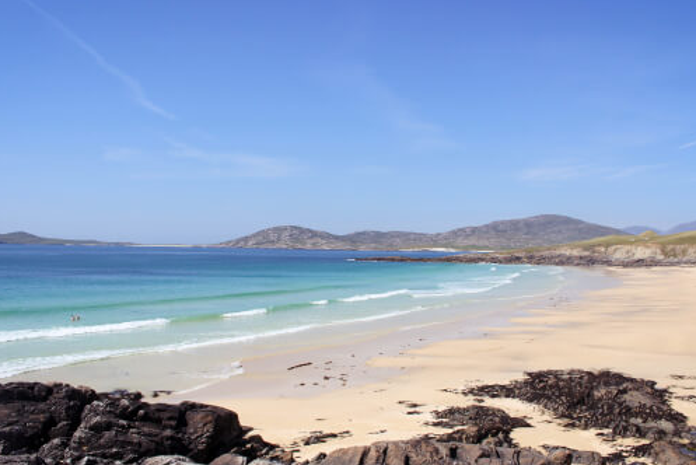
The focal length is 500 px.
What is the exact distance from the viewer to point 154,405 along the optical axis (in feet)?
28.9

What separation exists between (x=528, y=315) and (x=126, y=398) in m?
25.1

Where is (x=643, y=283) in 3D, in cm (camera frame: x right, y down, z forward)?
(3206, 561, 5298)

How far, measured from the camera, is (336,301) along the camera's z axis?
38407 millimetres

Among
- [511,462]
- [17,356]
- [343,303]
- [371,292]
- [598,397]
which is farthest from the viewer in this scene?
[371,292]

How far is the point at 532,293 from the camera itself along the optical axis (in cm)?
4416

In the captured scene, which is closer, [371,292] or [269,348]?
[269,348]

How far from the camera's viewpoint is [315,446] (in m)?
9.44

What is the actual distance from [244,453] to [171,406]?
1.52m

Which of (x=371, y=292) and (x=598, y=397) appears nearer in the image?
(x=598, y=397)

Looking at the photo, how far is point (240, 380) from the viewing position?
1552 centimetres

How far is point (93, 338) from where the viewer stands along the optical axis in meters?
22.2

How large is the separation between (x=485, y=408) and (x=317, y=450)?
13.9 ft

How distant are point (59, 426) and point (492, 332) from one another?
64.0ft

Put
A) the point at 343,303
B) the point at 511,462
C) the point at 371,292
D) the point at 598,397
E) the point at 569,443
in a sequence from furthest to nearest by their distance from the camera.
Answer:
the point at 371,292, the point at 343,303, the point at 598,397, the point at 569,443, the point at 511,462

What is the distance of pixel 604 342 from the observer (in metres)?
20.2

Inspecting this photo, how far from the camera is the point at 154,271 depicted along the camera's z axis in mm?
78088

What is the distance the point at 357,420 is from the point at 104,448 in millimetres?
5543

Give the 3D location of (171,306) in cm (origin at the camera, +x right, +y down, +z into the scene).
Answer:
(-1202, 507, 3453)

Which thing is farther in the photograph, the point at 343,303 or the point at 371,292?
the point at 371,292

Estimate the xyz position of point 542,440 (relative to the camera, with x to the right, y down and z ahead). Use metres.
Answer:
(3.75, 4.01, 9.42)

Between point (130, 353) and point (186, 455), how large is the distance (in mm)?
12567

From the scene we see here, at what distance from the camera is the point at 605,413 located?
1057 centimetres
